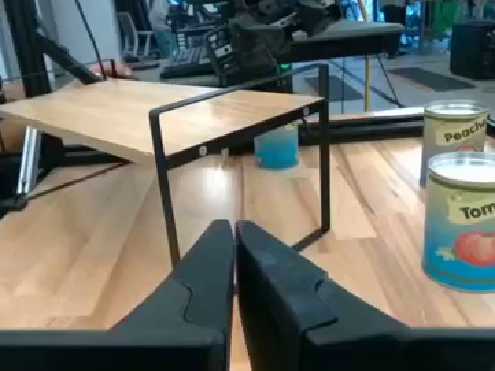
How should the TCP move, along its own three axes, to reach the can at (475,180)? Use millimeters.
right: 206 mm, down: 78 mm, forward: 220 mm

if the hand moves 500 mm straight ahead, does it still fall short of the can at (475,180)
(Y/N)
N

